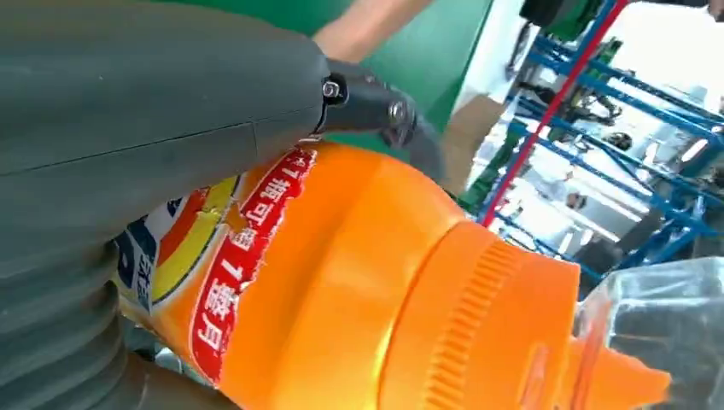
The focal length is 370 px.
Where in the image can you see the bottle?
(358, 282)

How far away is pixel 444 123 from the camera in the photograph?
2.903 ft

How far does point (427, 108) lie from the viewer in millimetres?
751
